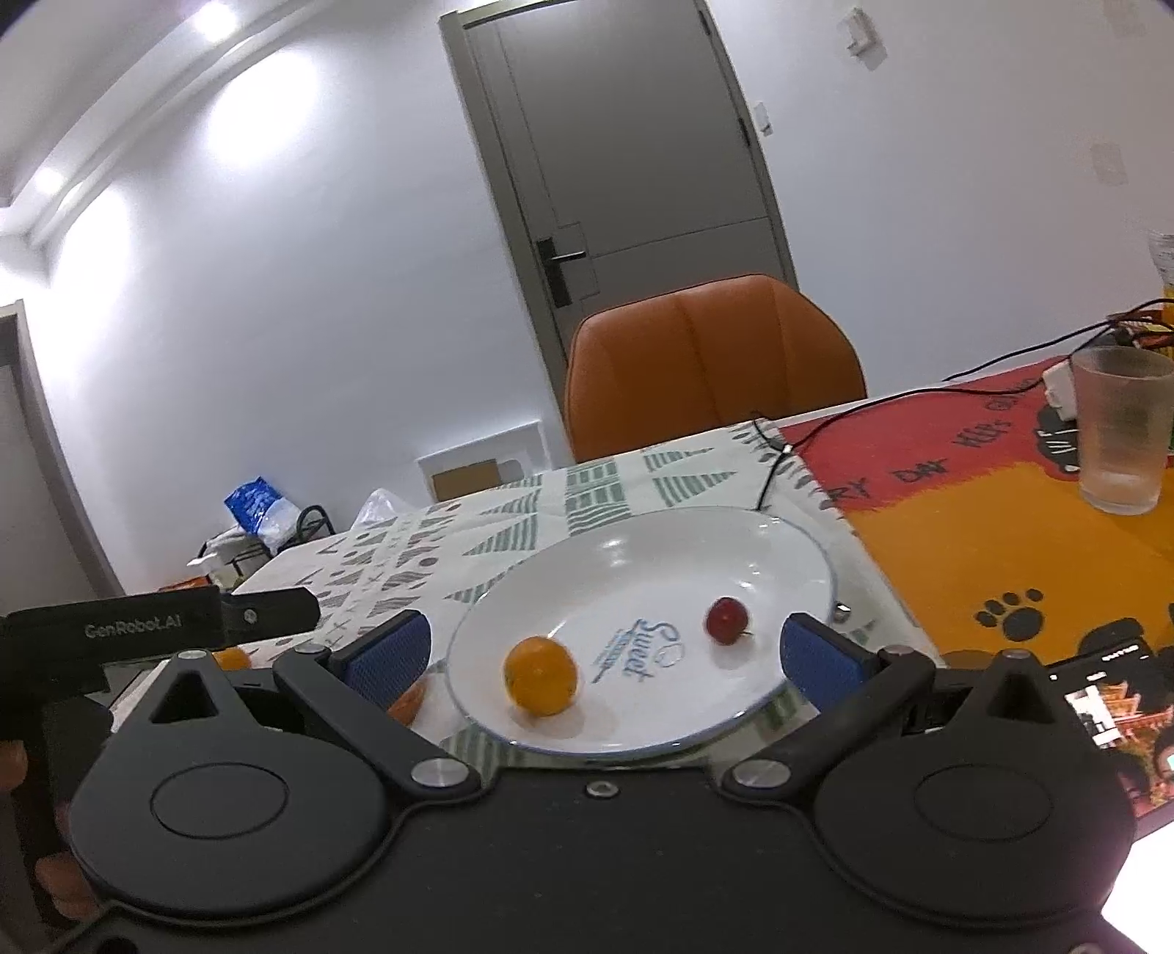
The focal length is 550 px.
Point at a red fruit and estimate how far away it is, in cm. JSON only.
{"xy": [727, 617], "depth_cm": 26.9}
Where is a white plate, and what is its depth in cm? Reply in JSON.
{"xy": [633, 588], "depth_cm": 34.9}
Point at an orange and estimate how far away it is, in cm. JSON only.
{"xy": [540, 671], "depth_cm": 24.7}
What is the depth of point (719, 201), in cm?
159.9
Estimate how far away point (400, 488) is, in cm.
193.3
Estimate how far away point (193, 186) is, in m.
1.499
